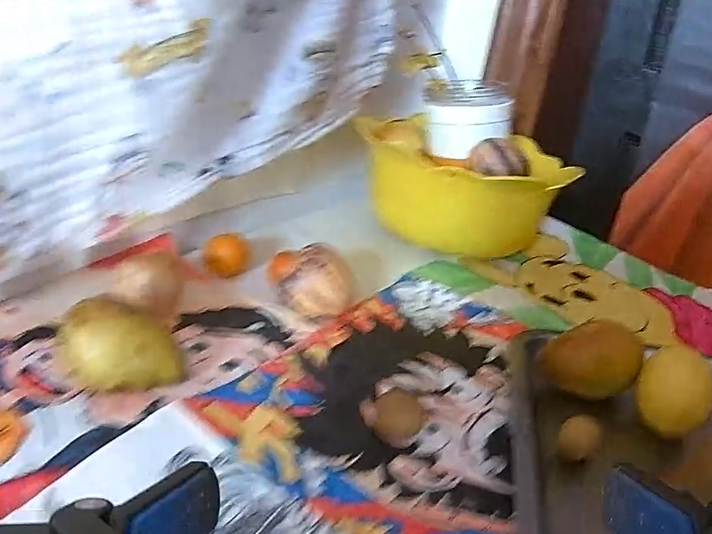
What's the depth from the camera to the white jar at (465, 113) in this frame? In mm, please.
499 millimetres.
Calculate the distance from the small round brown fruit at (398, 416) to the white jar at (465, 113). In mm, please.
296 millimetres.
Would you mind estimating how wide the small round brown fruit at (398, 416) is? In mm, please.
30 millimetres.
